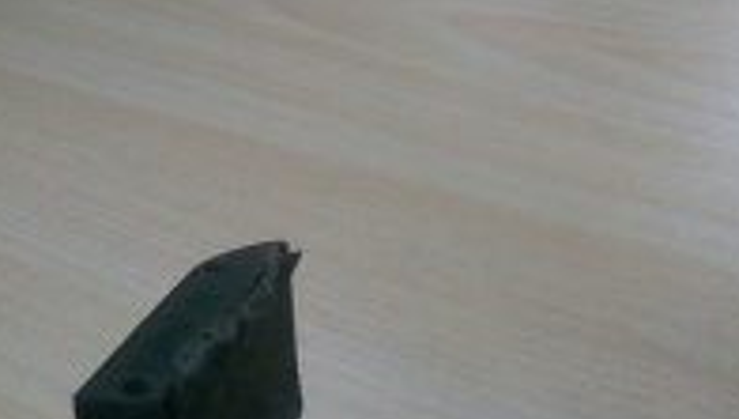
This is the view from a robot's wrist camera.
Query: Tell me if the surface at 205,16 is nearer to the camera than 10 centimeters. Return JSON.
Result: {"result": false}
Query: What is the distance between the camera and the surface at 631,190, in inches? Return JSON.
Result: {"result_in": 7}
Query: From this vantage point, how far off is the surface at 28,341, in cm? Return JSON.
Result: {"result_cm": 18}
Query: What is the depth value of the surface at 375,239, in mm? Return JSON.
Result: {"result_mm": 180}
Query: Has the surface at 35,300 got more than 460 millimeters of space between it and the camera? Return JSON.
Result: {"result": false}
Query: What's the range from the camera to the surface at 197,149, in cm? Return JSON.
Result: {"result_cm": 22}
